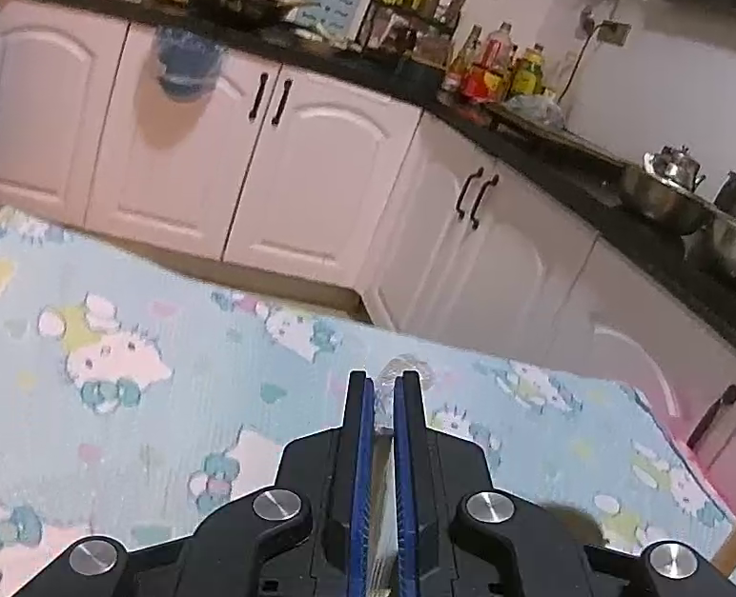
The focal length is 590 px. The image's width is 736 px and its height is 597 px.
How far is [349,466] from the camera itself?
0.308 feet

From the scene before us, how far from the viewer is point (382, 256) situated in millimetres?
1666

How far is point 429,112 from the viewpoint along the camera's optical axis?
1.521 metres

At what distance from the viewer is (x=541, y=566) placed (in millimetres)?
69

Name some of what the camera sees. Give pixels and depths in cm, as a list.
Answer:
- Hello Kitty cloth (20, 407): 33.2 cm

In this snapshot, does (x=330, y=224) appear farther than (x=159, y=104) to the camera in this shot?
Yes

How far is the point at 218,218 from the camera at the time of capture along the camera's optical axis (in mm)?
1582

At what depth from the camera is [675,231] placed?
2.686 feet

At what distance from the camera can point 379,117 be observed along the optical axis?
5.047 feet

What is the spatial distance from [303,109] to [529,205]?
0.699m

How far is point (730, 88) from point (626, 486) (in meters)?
1.204

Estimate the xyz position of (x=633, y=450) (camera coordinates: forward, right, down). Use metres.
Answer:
(0.565, 0.279, 0.166)

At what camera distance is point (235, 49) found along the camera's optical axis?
4.423ft

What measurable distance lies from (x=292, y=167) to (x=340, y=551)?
1.534 m

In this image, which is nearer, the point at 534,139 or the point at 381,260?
the point at 534,139

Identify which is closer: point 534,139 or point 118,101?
point 534,139

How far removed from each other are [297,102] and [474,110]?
46.9 cm

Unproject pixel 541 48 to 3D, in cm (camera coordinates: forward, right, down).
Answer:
(188.9, 61.9, -88.3)
